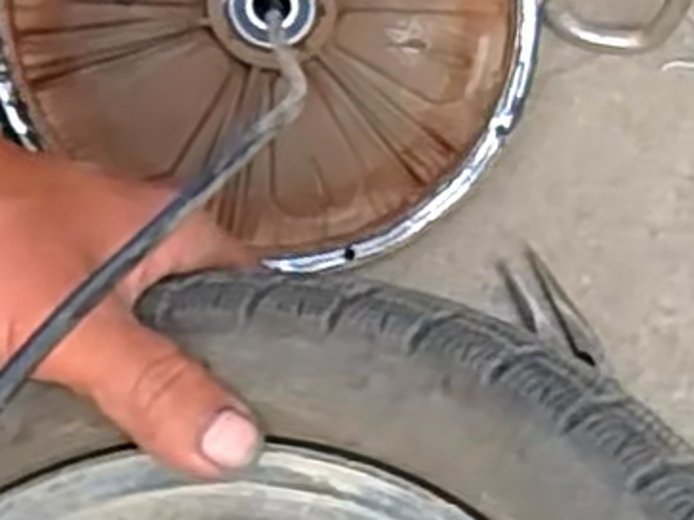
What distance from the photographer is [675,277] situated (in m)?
0.503

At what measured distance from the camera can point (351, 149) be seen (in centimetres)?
52.1

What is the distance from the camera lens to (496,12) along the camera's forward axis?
0.515 metres

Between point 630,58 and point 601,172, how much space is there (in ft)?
0.188

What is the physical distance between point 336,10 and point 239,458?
0.745 ft

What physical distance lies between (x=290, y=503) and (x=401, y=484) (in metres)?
0.038

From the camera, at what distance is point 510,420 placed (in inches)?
12.95

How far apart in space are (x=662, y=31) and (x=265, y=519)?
275 mm

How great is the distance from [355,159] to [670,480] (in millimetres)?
241

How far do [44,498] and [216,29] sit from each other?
209mm

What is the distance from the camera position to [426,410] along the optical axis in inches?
13.30

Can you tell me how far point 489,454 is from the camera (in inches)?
13.01

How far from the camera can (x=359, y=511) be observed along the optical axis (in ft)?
1.155

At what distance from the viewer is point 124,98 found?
0.510 metres

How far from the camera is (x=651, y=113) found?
0.526 m

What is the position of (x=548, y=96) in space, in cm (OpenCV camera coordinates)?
(8.8, -7.2, 53.0)

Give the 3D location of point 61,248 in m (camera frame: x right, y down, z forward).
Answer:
(-0.075, -0.004, 0.345)

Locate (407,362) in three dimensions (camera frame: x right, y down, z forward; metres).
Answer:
(0.017, 0.028, 0.341)
